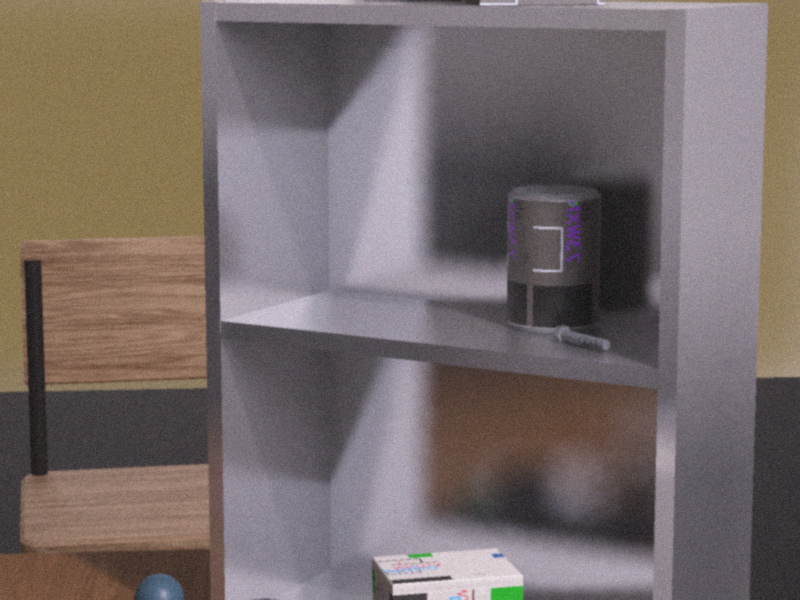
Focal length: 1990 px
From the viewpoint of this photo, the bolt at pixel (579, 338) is 1.5 meters away.
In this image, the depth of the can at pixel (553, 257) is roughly 1.6 meters.
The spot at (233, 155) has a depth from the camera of 1.6 meters.
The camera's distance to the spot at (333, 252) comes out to 1.8 meters.
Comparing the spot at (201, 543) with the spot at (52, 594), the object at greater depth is the spot at (201, 543).
